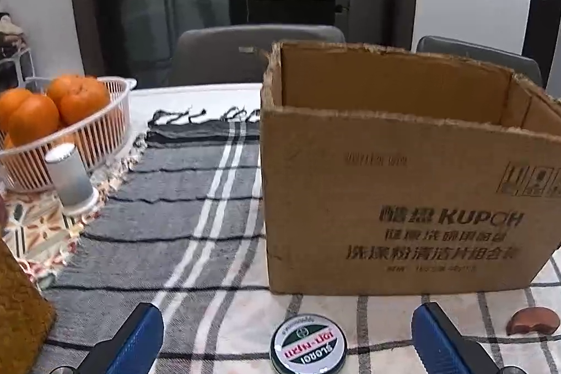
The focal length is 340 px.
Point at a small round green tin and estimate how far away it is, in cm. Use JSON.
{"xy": [308, 348], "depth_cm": 19.9}
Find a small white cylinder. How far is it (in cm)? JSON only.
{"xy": [70, 179], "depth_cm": 30.8}
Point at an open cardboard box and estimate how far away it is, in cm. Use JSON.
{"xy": [423, 192], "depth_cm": 18.0}
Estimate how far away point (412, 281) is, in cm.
23.6
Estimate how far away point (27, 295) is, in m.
0.193
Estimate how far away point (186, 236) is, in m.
0.303
